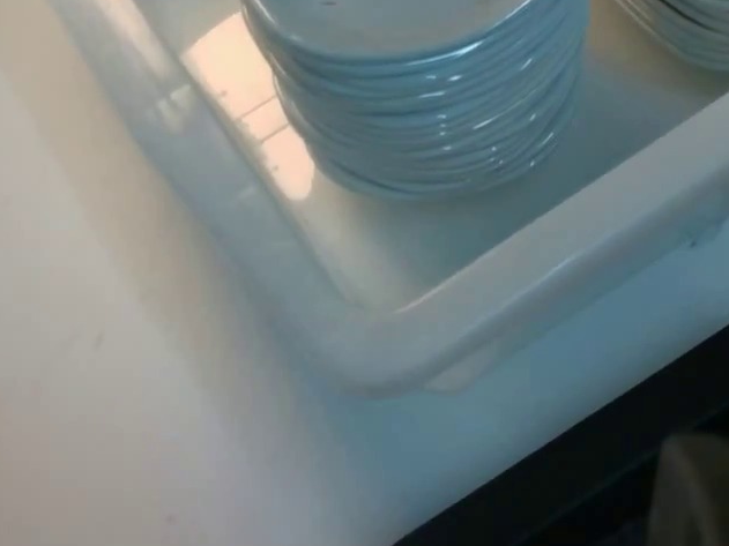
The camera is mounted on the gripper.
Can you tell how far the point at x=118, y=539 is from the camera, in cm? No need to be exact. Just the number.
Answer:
45
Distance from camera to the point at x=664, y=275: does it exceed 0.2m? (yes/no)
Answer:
yes
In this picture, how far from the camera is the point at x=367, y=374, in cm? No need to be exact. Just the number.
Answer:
31
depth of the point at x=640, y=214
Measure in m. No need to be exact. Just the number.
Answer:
0.32
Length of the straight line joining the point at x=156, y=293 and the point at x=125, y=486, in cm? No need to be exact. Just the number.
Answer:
9
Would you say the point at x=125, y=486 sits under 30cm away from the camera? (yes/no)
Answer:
no
